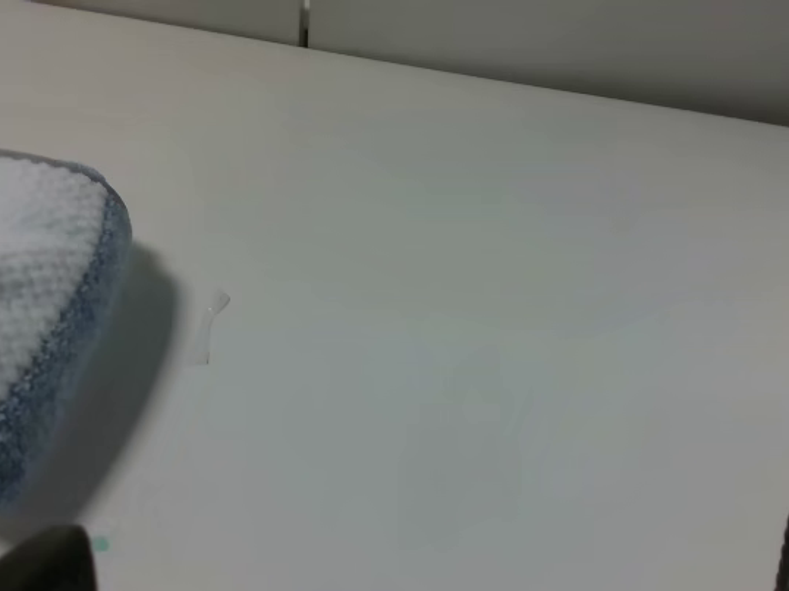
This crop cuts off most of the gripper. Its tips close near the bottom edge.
* **the fluffy towel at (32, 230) distance (gripper tips) (mm):** 345
